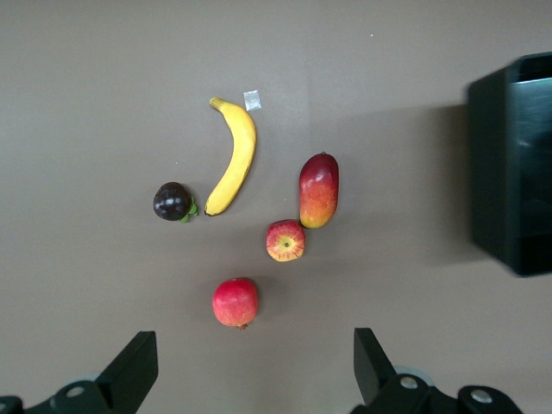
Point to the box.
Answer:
(517, 164)

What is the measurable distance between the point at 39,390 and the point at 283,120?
2.276 feet

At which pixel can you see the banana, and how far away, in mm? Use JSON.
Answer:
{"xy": [235, 155], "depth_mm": 527}

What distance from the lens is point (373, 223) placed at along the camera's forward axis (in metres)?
0.58

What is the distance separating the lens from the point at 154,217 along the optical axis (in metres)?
0.58

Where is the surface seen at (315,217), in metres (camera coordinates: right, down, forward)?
(0.058, 0.011, 0.530)

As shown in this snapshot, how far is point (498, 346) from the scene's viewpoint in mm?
620

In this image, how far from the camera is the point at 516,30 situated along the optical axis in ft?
1.71

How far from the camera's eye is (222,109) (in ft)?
1.74

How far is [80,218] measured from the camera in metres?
0.58

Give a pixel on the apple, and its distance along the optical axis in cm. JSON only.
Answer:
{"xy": [285, 241], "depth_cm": 52.7}

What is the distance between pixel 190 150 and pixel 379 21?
366 millimetres

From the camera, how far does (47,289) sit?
60.7 cm

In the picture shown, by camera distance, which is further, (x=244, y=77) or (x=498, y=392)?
(x=244, y=77)

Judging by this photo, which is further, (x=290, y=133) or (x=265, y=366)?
(x=265, y=366)

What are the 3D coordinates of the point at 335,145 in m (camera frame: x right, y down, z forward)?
(0.094, -0.109, 0.556)

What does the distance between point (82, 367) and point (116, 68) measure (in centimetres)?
55.4

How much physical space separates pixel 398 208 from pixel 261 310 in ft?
1.00

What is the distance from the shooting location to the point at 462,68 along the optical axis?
1.743 feet

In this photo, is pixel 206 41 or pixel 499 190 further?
pixel 206 41
